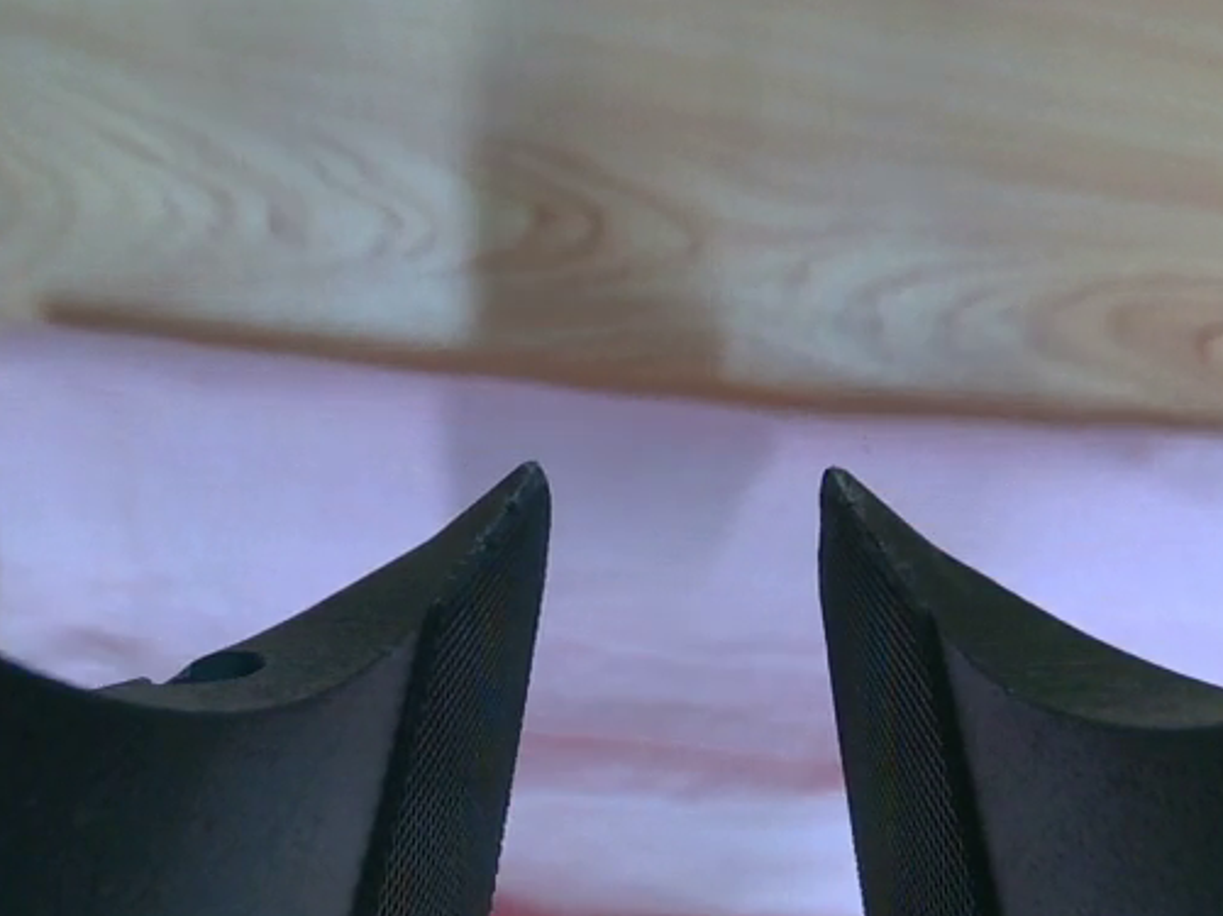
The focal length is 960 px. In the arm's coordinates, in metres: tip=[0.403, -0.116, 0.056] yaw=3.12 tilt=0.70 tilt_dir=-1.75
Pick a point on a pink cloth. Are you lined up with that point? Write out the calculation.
Pink cloth: pixel (179, 494)
Going straight down, the gripper lands at: (657, 446)
Offset right in the picture ~ -0.089 m
Offset up in the picture ~ -0.008 m
Picture right, in the arm's axes = (cos(yaw), sin(yaw)) = (cos(3.12), sin(3.12)) = (-1.000, 0.022)
Picture up, in the arm's axes = (-sin(yaw), cos(yaw)) = (-0.022, -1.000)
Move = offset right * picture right + offset up * picture up = -0.089 * (-1.000, 0.022) + (-0.008) * (-0.022, -1.000) = (0.089, 0.006) m
Target = tip + move = (0.403, -0.116) + (0.089, 0.006) = (0.492, -0.110) m
Length of the move = sqrt(0.089**2 + 0.006**2) = 0.089 m
Lined up (within 0.02 m)? 0.089 >= 0.02, so no
